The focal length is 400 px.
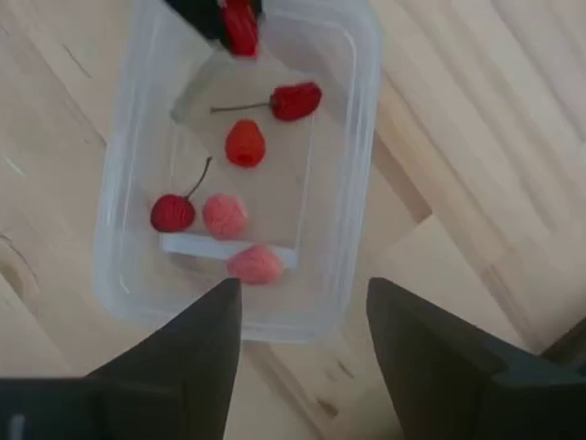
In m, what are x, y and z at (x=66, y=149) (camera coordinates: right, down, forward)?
(-0.133, -0.041, 0.225)

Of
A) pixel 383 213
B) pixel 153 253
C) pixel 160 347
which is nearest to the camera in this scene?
pixel 160 347

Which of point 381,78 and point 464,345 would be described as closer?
point 464,345

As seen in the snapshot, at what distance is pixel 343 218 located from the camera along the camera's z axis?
0.245m

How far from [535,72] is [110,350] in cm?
32.2

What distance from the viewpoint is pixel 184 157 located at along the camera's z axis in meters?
0.233

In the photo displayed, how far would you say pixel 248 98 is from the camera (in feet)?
0.787

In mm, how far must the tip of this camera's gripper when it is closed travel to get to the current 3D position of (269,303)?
133

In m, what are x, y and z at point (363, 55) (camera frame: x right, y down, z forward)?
(0.044, -0.104, 0.252)

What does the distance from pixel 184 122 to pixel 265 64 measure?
0.201 ft

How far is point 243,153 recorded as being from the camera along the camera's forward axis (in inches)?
9.12

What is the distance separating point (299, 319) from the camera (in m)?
0.239

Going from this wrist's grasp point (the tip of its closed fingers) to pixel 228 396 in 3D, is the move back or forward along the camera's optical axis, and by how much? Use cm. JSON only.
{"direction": "back", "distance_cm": 2.3}

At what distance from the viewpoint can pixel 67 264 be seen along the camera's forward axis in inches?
8.79

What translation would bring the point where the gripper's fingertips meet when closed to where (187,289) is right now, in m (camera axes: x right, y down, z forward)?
(-0.067, 0.022, 0.121)

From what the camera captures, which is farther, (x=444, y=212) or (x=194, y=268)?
(x=444, y=212)

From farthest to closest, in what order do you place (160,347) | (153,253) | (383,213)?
1. (383,213)
2. (153,253)
3. (160,347)

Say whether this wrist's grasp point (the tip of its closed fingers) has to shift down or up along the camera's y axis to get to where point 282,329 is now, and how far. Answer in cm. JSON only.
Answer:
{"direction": "down", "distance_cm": 4.7}

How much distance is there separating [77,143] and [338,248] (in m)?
0.168

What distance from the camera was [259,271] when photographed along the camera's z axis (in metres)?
0.231

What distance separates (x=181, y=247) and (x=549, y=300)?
0.785 feet

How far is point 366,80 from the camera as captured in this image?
25.2cm

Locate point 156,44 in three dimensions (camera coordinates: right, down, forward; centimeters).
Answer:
(-8.2, -10.6, 23.4)

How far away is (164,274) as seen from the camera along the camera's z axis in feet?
0.754

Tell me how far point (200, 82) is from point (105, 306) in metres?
0.144

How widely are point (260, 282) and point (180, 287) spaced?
0.048 meters

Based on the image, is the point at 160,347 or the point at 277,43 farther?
the point at 277,43
